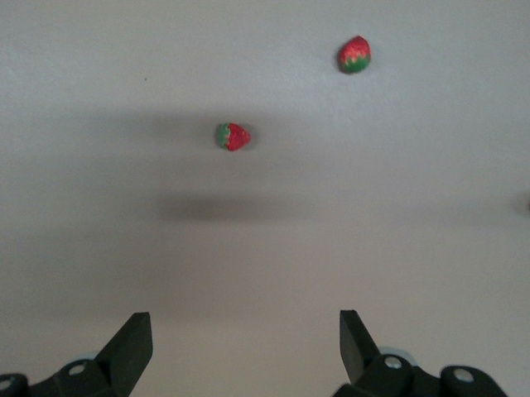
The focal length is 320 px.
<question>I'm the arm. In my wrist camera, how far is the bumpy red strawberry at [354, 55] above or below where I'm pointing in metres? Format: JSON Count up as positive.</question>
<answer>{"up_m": 0.187}</answer>
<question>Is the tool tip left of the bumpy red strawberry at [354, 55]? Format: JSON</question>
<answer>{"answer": true}</answer>
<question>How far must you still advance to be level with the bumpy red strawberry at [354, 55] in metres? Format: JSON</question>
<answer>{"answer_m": 0.185}</answer>
